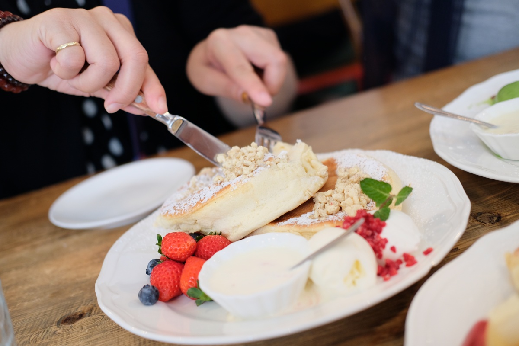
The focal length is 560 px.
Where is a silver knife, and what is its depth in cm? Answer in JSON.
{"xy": [183, 130], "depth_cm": 50.7}
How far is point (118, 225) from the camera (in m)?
0.560
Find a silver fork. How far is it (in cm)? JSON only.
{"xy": [262, 130], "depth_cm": 61.8}
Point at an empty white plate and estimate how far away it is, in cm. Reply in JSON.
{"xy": [120, 194], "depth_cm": 64.7}
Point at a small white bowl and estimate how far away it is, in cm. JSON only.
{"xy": [256, 274], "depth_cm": 37.6}
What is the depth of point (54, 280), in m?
0.501
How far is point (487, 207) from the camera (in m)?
0.438
